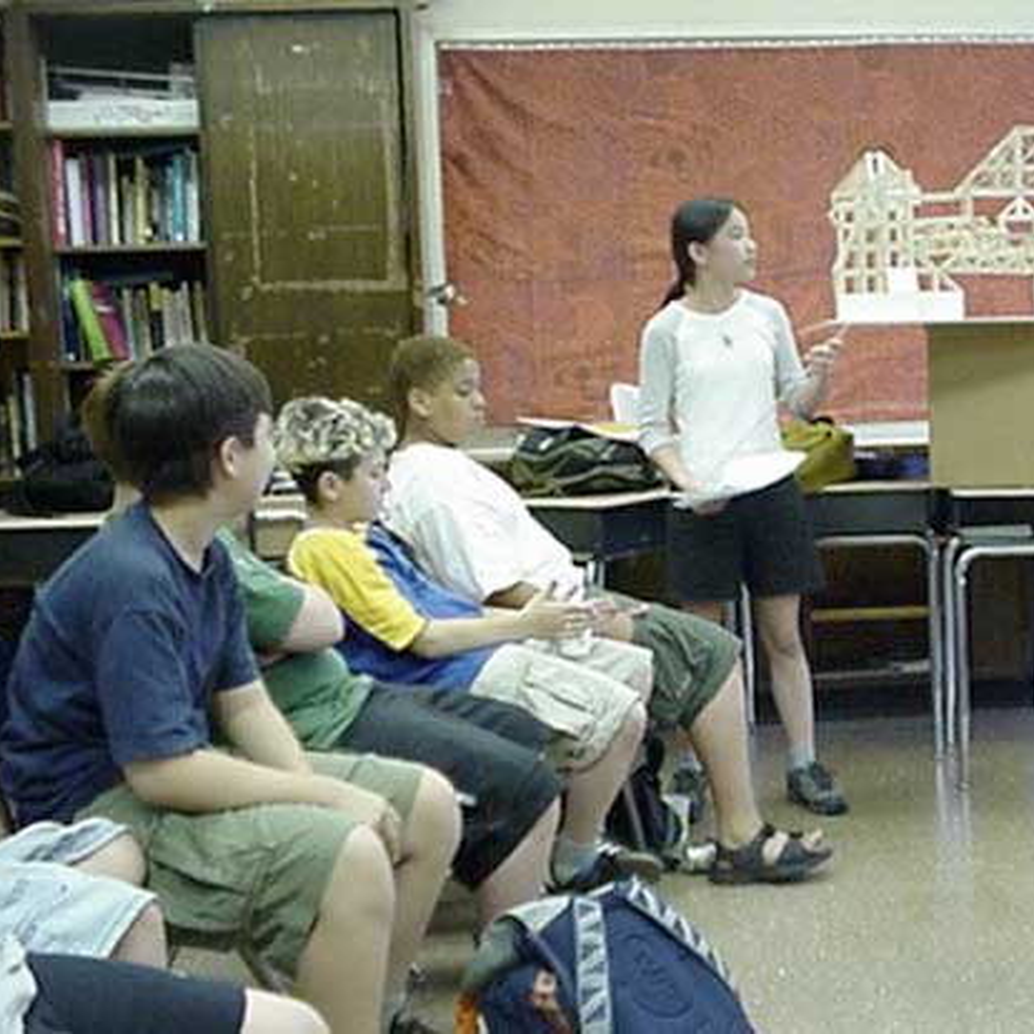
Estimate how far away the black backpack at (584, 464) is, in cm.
410.9
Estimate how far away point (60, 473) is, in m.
3.943
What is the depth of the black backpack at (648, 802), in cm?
338.7
